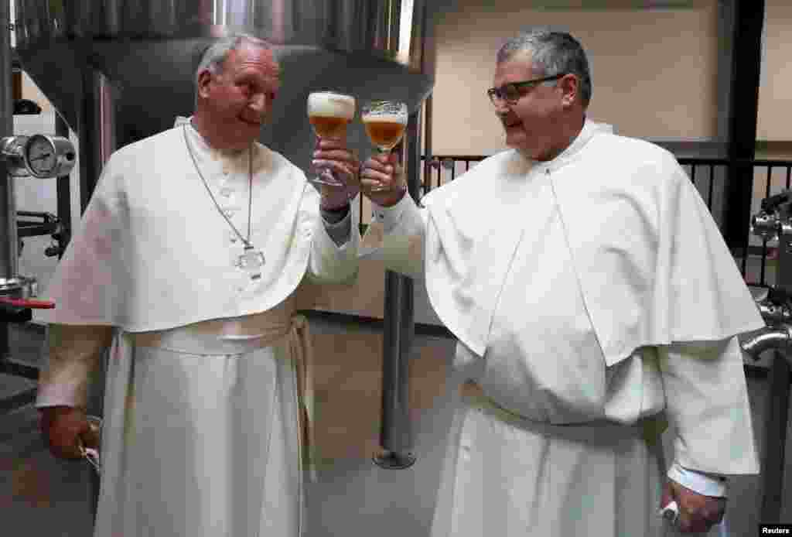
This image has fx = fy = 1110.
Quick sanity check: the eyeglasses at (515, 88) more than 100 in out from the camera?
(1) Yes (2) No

(2) No

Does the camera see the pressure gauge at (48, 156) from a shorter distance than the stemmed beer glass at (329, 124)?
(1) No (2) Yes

(1) No

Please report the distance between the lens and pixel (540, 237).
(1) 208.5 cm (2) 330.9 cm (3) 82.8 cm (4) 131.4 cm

(1) 208.5 cm

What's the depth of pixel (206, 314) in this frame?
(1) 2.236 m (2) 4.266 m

(1) 2.236 m

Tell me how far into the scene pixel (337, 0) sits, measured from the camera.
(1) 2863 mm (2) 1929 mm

(1) 2863 mm

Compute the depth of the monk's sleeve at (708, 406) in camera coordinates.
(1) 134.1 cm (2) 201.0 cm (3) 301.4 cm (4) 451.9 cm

(2) 201.0 cm

